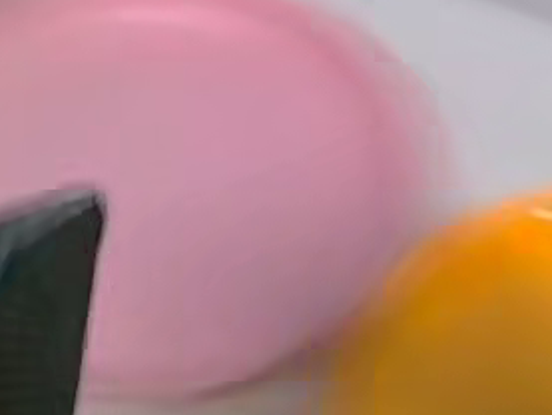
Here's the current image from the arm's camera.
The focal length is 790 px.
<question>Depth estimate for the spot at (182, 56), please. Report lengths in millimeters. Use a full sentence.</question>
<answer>The camera sees the spot at (182, 56) at a depth of 297mm.</answer>
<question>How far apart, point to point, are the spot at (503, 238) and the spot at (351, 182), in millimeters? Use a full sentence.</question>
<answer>The distance separating the spot at (503, 238) and the spot at (351, 182) is roughly 50mm.</answer>
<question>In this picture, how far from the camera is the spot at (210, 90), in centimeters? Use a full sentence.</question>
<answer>The camera is separated from the spot at (210, 90) by 28.5cm.</answer>
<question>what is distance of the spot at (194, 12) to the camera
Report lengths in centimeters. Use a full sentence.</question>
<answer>From the viewpoint of this photo, the spot at (194, 12) is 31.2cm away.</answer>
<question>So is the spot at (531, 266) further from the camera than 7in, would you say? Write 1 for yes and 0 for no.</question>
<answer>1</answer>
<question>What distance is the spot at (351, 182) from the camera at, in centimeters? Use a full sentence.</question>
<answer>Along the camera's viewing axis, the spot at (351, 182) is 25.0cm out.</answer>
